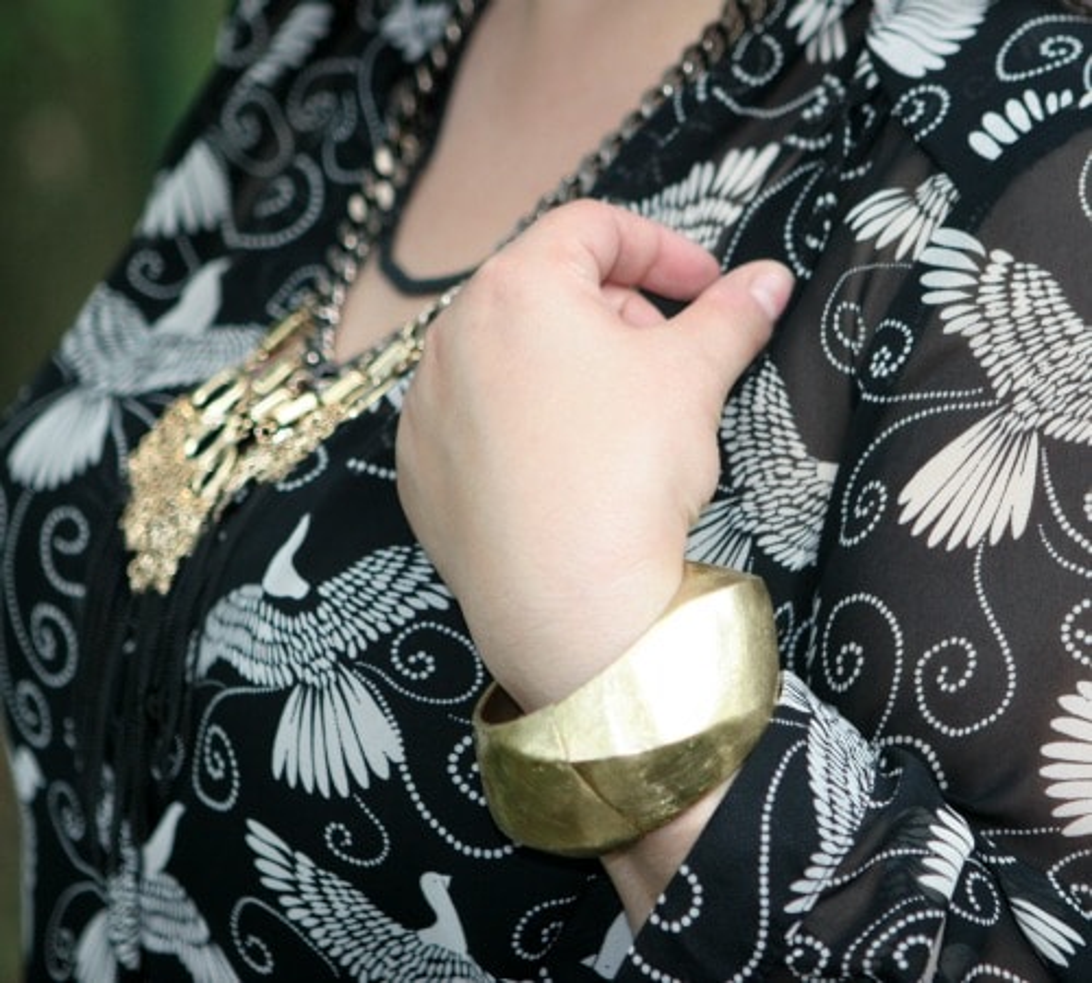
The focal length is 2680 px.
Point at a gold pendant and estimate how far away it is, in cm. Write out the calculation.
Position in the image: (241, 440)
Edges: (125, 536), (413, 326)
Apparent size = sqrt((413 - 125)^2 + (536 - 326)^2) = 356 px
True size: about 10.5 cm
Distance = focal length * true size / apparent size = 2680 * 10.5 / 356 = 79.0 cm
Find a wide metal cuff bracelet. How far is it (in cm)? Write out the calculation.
Position in the image: (638, 726)
Edges: (503, 828), (772, 621)
Apparent size = sqrt((772 - 503)^2 + (828 - 621)^2) = 339 px
True size: about 7.8 cm
Distance = focal length * true size / apparent size = 2680 * 7.8 / 339 = 61.7 cm
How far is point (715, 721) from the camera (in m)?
0.614
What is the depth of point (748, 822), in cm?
61.4
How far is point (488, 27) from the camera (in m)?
0.921
